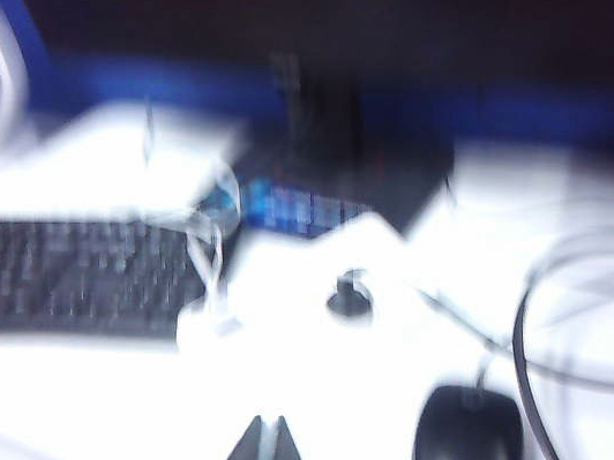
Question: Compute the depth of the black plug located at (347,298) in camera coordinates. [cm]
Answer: 39.0 cm

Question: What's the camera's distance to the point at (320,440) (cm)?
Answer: 34.5 cm

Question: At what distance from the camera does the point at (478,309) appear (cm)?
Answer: 41.8 cm

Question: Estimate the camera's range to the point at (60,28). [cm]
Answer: 57.0 cm

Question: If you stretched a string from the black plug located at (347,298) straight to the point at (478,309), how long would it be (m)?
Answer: 0.111 m

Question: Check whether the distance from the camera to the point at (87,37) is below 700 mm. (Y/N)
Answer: Y

